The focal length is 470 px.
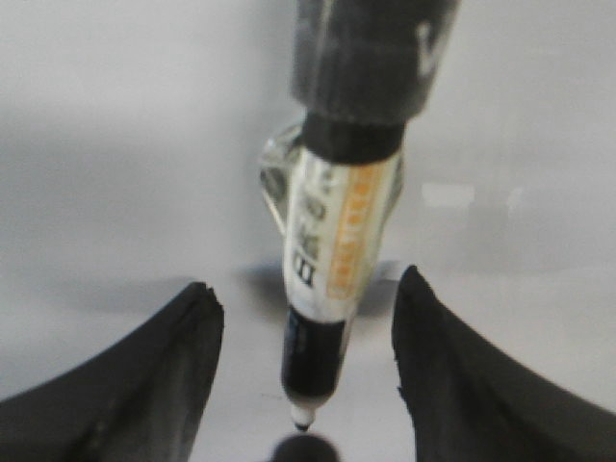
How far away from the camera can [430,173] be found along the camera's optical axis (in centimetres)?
12.8

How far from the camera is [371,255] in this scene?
0.299 ft

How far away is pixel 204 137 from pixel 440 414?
0.269 ft

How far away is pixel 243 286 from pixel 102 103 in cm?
6.5

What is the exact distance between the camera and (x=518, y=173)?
129mm

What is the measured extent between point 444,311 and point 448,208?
48mm

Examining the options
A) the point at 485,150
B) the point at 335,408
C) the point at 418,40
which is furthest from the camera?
the point at 335,408

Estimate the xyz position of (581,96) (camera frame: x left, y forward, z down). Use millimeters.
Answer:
(-68, 119, -28)

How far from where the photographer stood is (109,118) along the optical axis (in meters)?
0.12

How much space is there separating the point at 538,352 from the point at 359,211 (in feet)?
0.39

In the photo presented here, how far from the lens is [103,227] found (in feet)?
0.43

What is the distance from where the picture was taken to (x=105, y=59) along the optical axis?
109 millimetres

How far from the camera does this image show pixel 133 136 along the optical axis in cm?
11.9

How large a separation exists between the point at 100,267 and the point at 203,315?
0.04m

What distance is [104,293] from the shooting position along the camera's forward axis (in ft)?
0.47

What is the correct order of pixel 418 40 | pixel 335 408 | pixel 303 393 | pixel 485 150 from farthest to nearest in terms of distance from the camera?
pixel 335 408
pixel 485 150
pixel 303 393
pixel 418 40

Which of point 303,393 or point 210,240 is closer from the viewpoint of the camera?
point 303,393

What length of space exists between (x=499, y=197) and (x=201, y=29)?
0.295 feet

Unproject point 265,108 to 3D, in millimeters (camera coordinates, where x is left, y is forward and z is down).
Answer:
(11, 116, -25)

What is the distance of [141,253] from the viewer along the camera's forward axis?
0.14 meters

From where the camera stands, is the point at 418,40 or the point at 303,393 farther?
the point at 303,393

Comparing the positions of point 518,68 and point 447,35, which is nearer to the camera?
point 447,35

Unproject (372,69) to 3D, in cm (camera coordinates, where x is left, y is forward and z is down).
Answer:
(-1.0, 7.3, -2.2)
